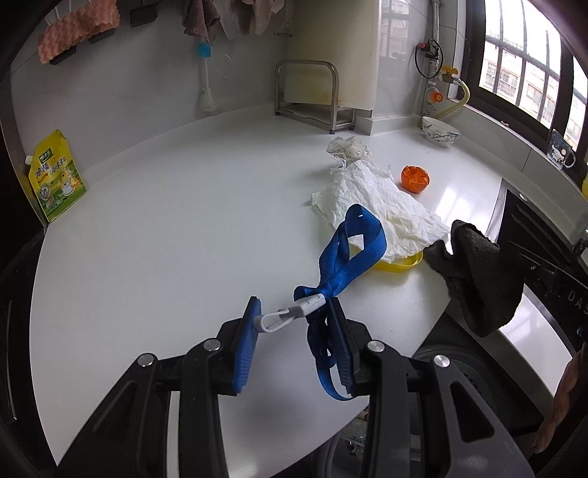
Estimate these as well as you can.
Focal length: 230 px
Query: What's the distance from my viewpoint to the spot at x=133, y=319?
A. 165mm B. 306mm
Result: A
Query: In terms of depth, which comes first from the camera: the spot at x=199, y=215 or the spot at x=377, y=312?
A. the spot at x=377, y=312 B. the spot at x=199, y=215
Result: A
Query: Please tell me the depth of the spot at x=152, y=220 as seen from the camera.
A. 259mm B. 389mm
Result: A
